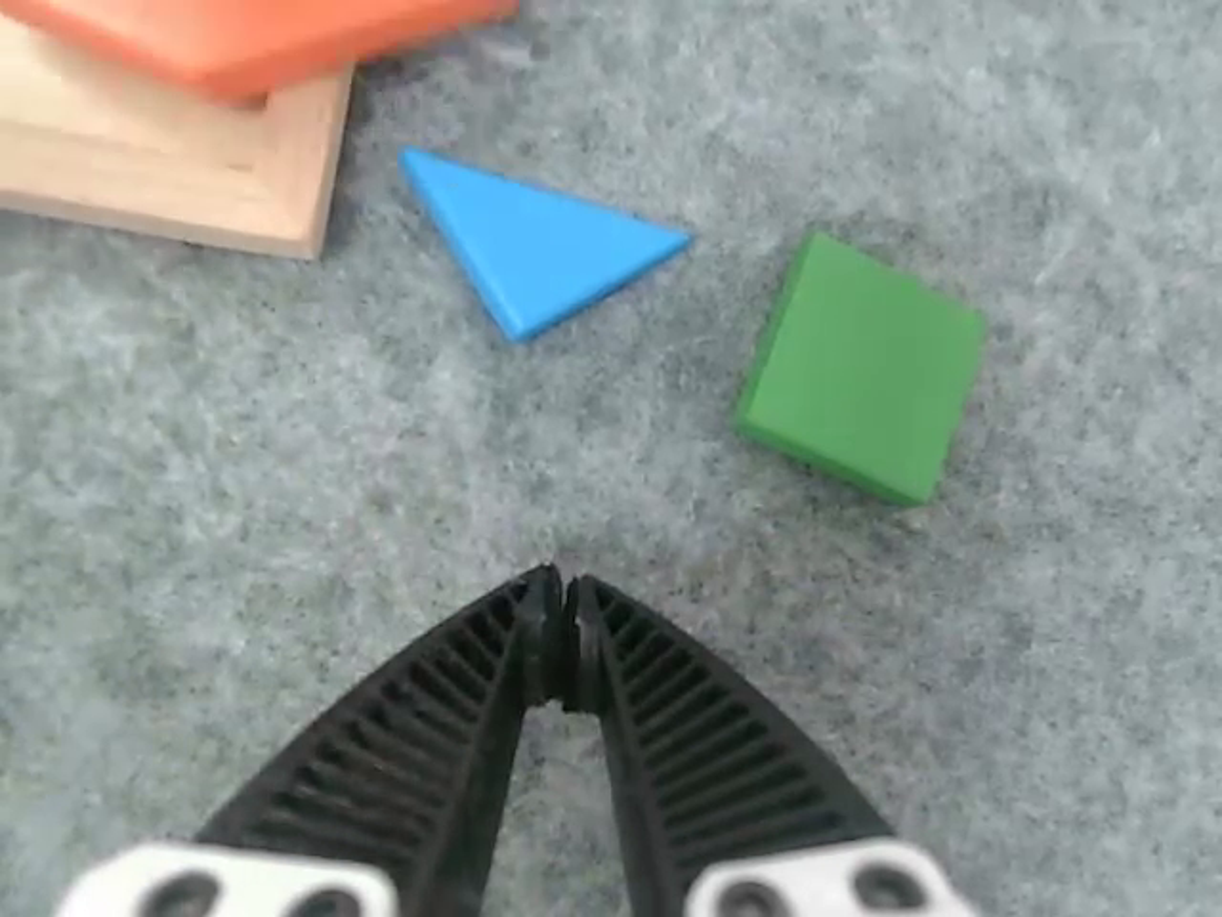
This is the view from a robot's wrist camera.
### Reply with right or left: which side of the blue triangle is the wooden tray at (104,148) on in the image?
left

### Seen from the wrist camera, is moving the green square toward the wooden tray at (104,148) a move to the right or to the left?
left

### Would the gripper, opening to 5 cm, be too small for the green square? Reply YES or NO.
NO

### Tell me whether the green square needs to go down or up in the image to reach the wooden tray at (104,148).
up

